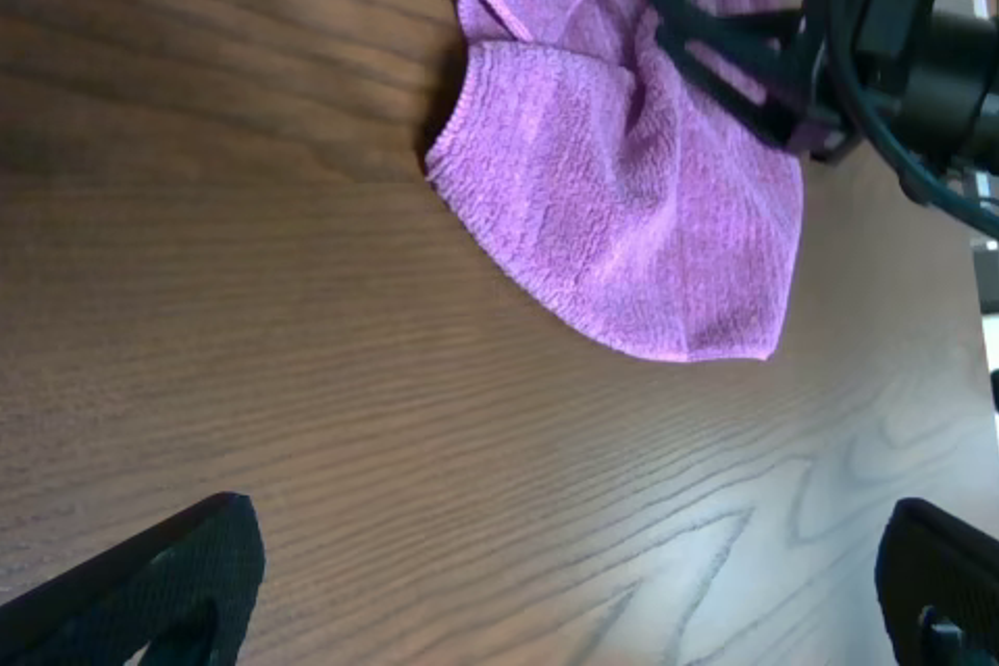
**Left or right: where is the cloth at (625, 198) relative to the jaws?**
right

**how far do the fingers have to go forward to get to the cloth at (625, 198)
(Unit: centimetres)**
~22.1 cm

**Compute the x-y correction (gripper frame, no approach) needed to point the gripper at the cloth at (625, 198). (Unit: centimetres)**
2.8 cm right / 2.3 cm down

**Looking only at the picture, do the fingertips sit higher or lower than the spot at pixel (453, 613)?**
higher

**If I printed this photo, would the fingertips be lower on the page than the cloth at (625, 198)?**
yes

